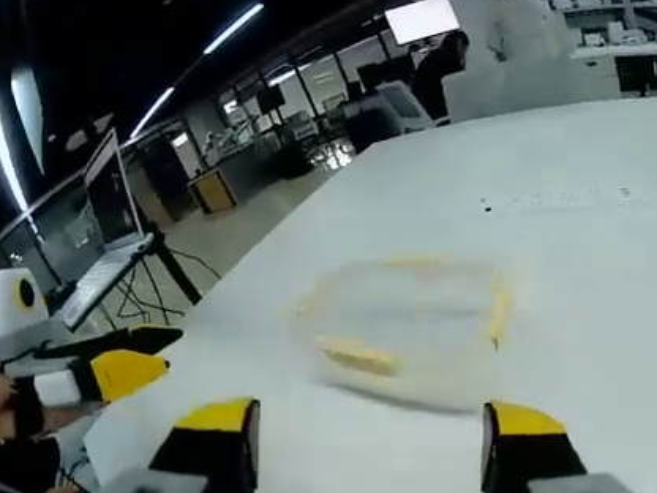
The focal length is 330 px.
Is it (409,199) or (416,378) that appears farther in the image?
(409,199)

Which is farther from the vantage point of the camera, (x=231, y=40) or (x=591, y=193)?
(x=231, y=40)

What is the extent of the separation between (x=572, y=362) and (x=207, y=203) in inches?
192.18

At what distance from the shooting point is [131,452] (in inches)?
12.56

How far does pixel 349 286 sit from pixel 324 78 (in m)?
5.008

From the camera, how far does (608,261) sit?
24.8cm

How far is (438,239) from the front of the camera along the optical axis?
0.437 meters

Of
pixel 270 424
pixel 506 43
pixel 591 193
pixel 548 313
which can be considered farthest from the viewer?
pixel 506 43

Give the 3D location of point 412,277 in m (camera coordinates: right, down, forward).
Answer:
(0.101, 0.038, 0.391)

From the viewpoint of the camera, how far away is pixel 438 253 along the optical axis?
406mm

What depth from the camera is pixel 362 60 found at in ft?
14.592

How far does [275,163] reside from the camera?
15.296ft

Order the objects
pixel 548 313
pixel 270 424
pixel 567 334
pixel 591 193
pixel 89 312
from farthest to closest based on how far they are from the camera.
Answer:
pixel 89 312
pixel 591 193
pixel 270 424
pixel 548 313
pixel 567 334

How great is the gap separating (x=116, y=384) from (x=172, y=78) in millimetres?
5389

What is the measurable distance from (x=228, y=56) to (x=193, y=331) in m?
5.349

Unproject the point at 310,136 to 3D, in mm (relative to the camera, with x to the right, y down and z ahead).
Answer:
(-286, -1583, 4643)

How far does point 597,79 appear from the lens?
1.619 m

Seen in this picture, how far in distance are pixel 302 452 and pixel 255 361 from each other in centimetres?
15.8

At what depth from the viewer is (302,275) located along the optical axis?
0.522m

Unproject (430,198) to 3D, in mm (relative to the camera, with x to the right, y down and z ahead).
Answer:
(176, -84, 556)

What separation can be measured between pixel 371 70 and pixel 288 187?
2.006m

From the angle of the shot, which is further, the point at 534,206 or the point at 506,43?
the point at 506,43

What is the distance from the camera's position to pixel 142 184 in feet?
16.131
